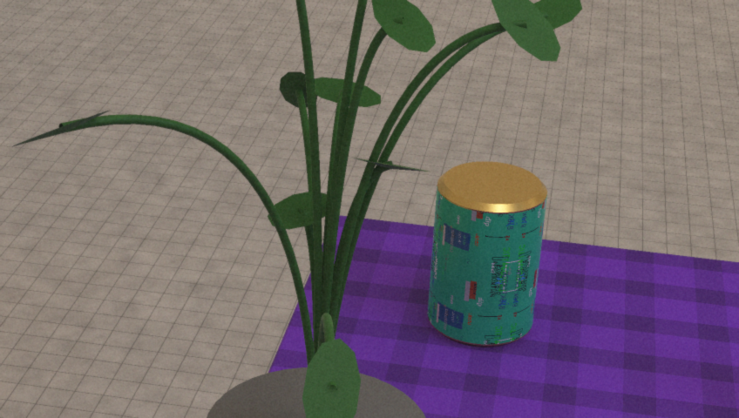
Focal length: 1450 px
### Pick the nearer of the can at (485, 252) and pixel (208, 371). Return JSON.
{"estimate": "can at (485, 252)"}

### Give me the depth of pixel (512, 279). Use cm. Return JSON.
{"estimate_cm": 97.1}

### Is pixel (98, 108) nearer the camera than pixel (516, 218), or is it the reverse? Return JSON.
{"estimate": "pixel (516, 218)"}

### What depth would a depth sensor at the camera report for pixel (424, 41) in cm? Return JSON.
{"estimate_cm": 61.6}

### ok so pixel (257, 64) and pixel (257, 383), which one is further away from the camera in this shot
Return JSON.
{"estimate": "pixel (257, 64)"}

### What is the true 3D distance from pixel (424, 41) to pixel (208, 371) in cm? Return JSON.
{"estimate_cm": 195.1}

